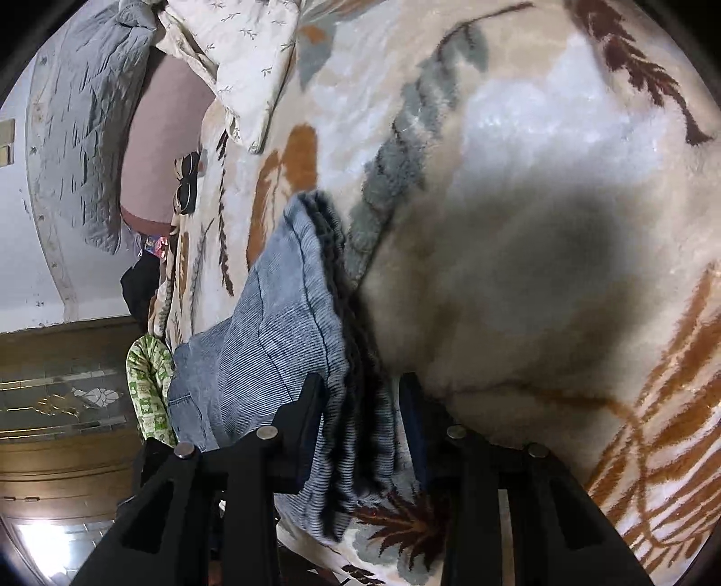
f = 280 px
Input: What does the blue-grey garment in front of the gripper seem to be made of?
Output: It seems to be made of a ribbed or denim-like woven fabric.
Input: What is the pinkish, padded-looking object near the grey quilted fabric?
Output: It looks like a pink pillow or cushion.
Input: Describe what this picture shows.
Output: A gripper's black fingers reach toward a crumpled blue-grey garment on a soft leaf-patterned blanket, with pillows, other fabrics and a wooden piece of furniture or door in the background.
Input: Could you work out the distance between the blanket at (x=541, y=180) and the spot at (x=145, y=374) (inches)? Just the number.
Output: 34.3
